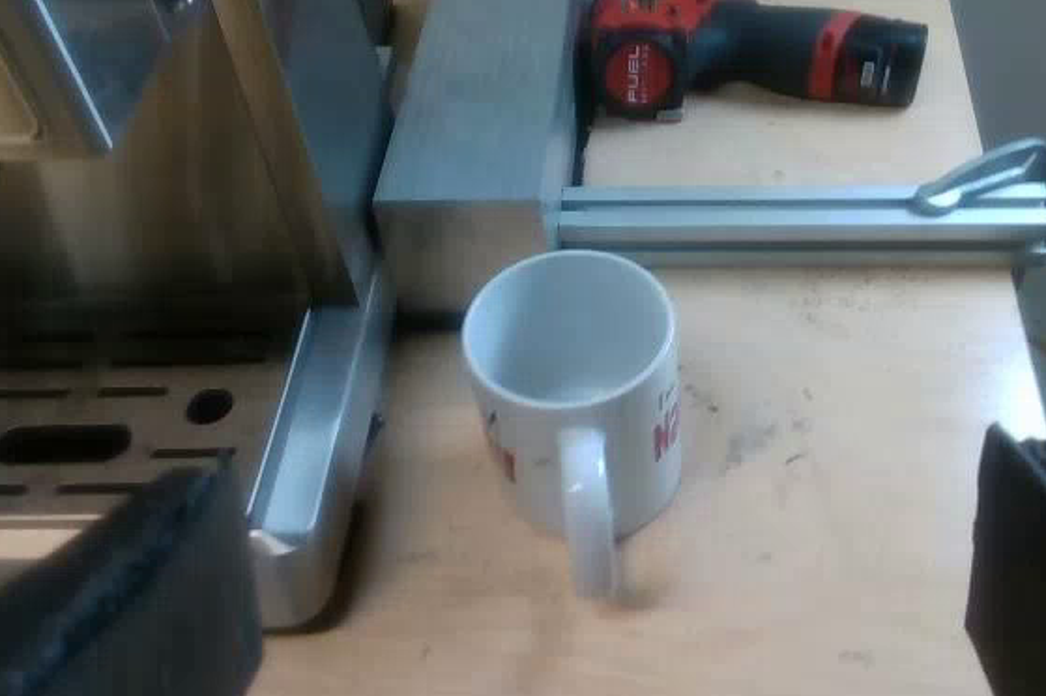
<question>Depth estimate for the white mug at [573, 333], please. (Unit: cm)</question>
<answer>48.6 centimetres</answer>
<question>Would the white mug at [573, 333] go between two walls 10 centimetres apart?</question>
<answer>yes</answer>
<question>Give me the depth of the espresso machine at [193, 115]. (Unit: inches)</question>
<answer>17.3 inches</answer>
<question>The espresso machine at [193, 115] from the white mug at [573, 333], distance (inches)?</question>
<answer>6.8 inches</answer>
